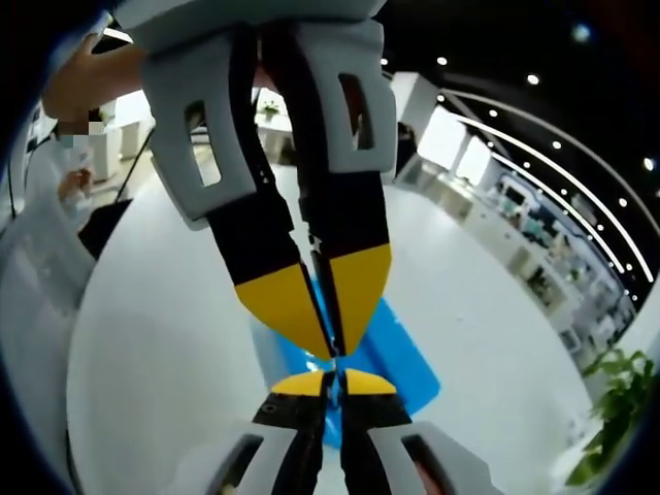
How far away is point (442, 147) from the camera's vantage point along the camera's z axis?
133.51 inches

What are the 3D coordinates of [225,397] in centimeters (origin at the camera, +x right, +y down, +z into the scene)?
(-10.3, 12.9, 16.1)

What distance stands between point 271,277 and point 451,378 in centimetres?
31.1

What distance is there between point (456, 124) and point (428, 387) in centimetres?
462.9

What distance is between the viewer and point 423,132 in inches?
117.75

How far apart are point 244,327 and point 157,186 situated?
46.5cm

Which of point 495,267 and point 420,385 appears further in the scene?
point 495,267

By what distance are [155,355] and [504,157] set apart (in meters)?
5.701

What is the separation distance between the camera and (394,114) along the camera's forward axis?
6.0 cm

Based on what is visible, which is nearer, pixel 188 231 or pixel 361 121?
pixel 361 121

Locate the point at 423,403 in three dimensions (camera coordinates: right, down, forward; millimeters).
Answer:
(90, 140, 170)

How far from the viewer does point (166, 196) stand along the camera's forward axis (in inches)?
14.71

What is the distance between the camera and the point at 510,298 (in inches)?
20.45

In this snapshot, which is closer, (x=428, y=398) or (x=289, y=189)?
(x=428, y=398)

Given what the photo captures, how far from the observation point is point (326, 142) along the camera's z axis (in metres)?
0.059

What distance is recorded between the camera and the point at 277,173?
63.9 centimetres

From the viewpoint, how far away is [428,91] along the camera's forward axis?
2.463m
